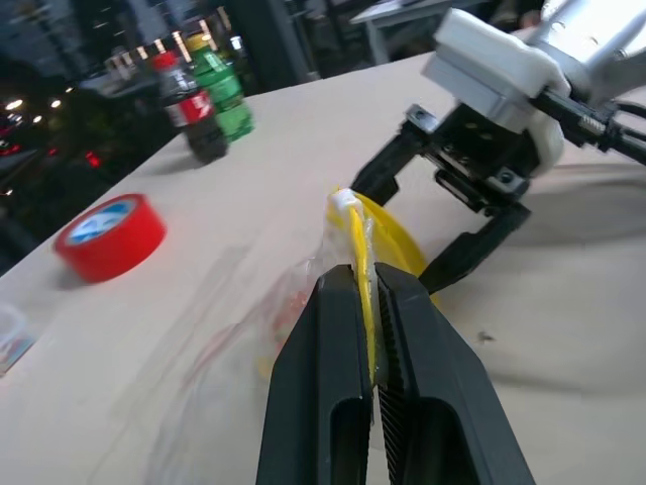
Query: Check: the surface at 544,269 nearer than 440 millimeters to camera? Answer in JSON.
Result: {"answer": true}
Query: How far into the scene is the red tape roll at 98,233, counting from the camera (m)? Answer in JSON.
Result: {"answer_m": 0.39}
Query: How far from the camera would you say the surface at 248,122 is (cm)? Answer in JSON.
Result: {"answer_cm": 62}
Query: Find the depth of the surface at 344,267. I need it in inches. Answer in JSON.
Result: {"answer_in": 4}
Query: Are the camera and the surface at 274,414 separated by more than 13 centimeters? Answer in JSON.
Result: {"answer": false}
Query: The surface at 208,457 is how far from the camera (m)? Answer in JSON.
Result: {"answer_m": 0.21}
